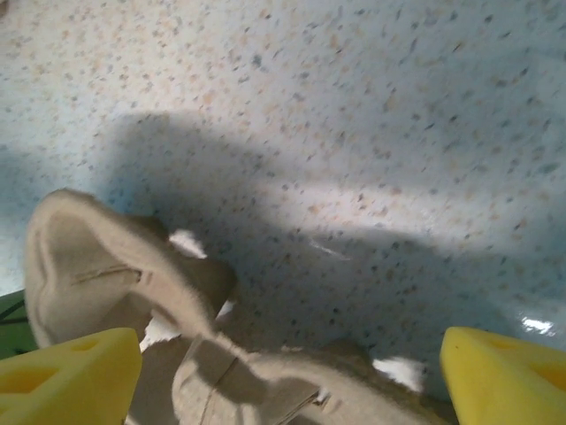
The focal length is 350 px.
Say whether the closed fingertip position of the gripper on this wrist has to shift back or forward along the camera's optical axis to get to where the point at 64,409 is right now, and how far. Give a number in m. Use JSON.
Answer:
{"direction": "back", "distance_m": 0.030}

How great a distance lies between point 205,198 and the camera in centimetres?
15.3

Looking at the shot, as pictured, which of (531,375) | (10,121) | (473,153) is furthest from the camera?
(10,121)

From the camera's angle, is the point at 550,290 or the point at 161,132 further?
the point at 161,132

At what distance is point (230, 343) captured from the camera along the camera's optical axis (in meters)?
0.12

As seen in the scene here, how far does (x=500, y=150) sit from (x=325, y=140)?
5.4cm

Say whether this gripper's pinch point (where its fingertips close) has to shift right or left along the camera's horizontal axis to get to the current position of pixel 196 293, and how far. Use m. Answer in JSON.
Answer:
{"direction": "left", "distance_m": 0.032}

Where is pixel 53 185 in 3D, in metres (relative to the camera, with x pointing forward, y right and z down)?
(0.202, -0.136, -0.018)

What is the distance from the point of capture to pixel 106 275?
147 millimetres

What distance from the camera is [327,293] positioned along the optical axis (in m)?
0.14

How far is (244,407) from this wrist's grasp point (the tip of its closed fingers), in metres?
0.03

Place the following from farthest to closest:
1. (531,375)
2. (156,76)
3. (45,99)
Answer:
(45,99) > (156,76) > (531,375)

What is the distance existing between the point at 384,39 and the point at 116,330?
0.367 feet

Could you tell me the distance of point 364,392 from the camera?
9.2 centimetres

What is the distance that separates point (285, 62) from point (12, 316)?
19.5 cm

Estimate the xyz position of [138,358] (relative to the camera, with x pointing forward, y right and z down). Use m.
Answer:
(0.093, -0.040, 0.039)

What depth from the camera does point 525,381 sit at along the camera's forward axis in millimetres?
63

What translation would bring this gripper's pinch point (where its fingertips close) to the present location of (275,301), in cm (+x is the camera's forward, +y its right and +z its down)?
(5.7, -0.5, 0.2)

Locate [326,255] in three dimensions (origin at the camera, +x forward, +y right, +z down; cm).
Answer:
(13.3, 1.6, 1.5)

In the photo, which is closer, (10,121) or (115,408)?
(115,408)

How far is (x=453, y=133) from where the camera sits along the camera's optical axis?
104 mm

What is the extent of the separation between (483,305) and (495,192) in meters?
0.04

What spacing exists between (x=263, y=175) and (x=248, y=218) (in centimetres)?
2.0

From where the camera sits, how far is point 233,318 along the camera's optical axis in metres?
0.16

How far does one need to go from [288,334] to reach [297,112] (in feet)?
0.31

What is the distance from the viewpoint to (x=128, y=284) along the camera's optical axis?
0.15 metres

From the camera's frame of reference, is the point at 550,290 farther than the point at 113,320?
No
